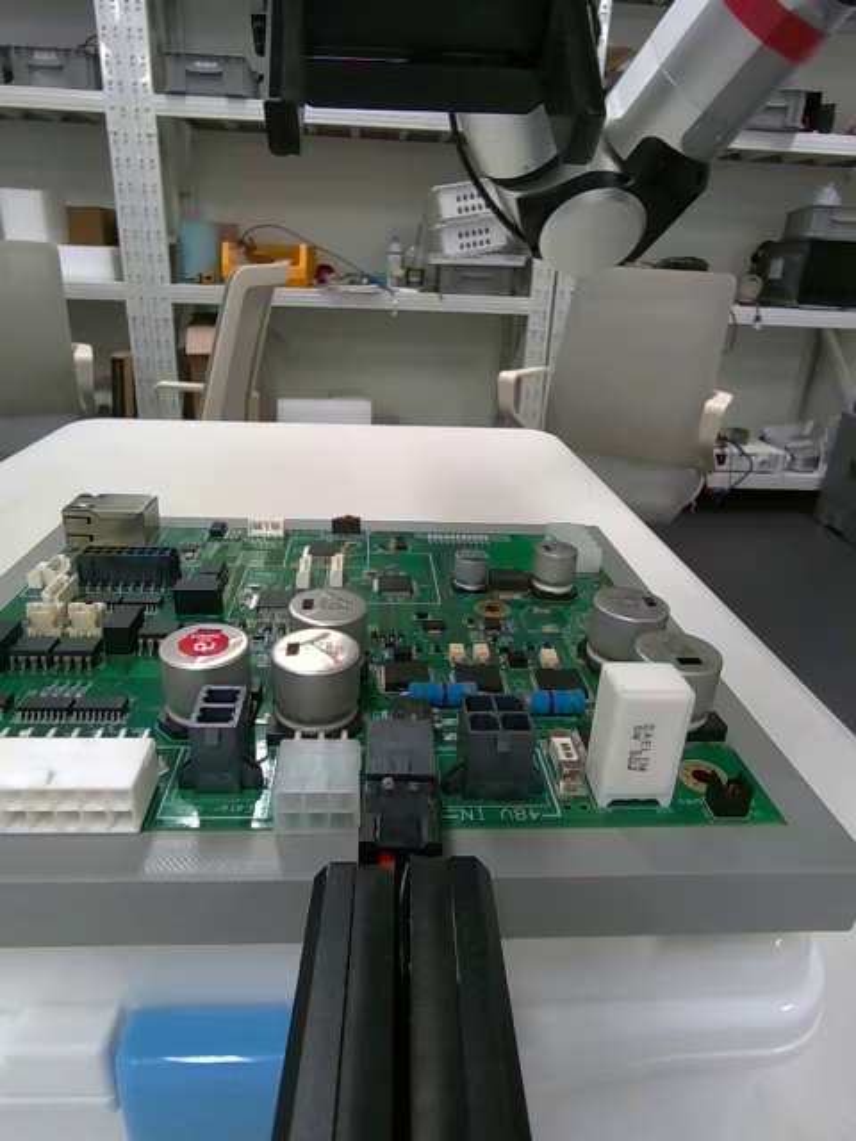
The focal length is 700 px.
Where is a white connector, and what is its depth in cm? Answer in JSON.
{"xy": [34, 781], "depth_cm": 11.2}
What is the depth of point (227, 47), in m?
2.529
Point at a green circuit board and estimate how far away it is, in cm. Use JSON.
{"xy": [427, 564], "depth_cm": 22.2}
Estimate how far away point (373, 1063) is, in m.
0.073
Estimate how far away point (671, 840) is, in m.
0.120
